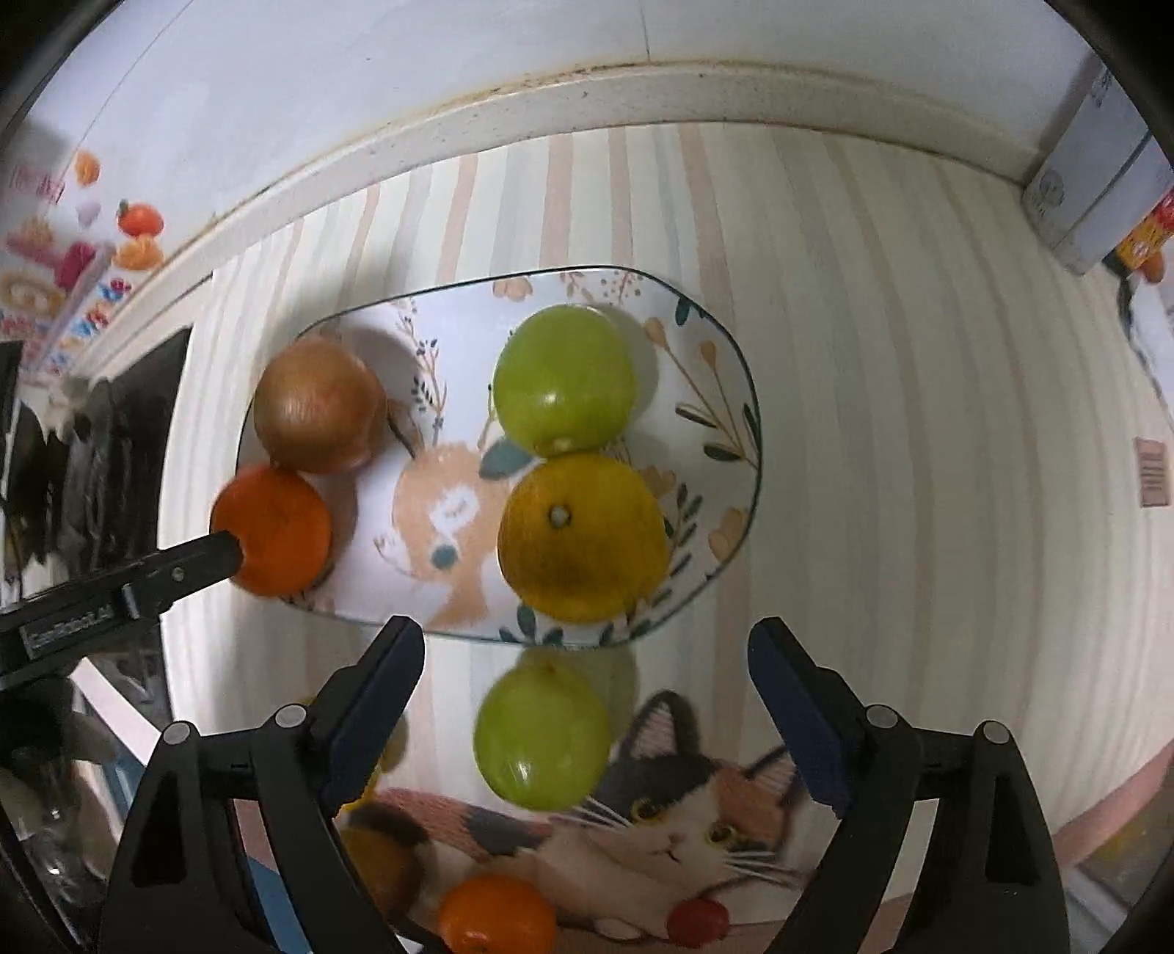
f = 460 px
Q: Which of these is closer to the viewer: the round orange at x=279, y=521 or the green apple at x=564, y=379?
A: The green apple is the nearer one.
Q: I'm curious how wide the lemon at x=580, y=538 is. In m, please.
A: Something like 0.055 m.
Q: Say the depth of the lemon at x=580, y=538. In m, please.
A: The lemon at x=580, y=538 sits about 0.133 m away.
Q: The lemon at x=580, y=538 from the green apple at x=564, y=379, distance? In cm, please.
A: About 5.4 cm apart.
